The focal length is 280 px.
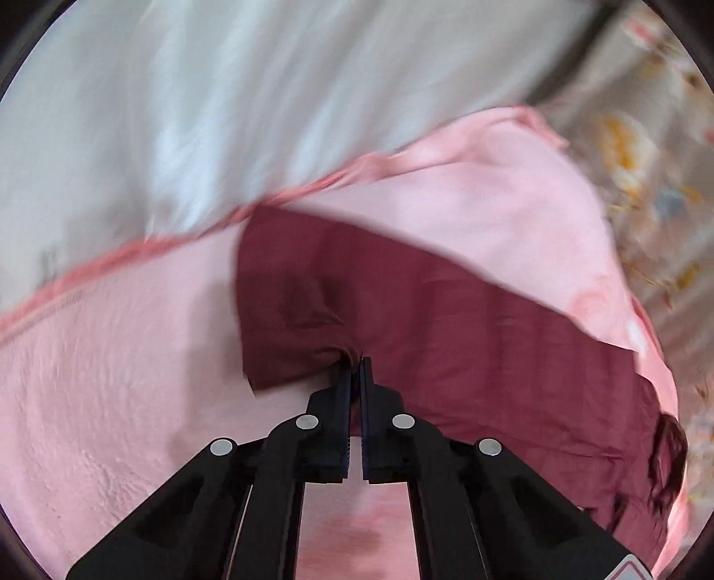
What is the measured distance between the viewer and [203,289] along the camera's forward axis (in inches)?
5.95

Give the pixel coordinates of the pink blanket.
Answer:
[112,379]

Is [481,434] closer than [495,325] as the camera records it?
Yes

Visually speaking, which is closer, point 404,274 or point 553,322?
point 404,274

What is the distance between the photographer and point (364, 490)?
120 millimetres

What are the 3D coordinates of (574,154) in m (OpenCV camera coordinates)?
(0.401, -0.269, 0.340)

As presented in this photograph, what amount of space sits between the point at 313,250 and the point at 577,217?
328 mm

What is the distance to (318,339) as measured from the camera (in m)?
0.136

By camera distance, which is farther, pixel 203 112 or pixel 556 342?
pixel 556 342

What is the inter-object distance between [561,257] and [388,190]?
0.200 m

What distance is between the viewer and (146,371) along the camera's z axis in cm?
11.3

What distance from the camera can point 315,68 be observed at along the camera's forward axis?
0.128 metres

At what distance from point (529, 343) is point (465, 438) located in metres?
0.099

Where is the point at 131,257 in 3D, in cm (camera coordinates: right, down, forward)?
(-16.3, -3.1, 14.8)

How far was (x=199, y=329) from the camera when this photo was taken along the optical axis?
0.138 metres

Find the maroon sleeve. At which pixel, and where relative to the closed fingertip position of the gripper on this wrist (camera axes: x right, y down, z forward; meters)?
(401, 321), offset (0.028, -0.021, 0.043)

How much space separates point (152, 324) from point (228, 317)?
48mm

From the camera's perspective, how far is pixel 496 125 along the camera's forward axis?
0.950ft

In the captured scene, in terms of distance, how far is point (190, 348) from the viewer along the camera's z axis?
130mm
